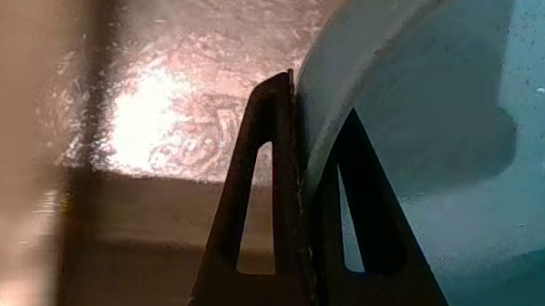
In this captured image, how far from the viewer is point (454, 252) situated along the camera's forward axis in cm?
17.1

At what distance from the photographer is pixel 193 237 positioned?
44.9cm

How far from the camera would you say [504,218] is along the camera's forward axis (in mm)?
171

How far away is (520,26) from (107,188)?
330mm

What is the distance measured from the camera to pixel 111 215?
1.406 ft

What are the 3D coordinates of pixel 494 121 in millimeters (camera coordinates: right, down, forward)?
(60, -9, 165)

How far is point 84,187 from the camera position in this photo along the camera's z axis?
0.422 metres

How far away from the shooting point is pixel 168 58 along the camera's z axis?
15.67 inches

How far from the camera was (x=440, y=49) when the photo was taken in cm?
15.0

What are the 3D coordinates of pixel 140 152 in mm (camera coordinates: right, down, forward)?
(-94, -1, 418)

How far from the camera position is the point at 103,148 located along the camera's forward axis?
411mm

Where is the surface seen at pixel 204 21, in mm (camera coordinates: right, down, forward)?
(-46, -89, 396)

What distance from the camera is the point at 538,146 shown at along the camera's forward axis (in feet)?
0.553

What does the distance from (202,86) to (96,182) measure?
0.104m
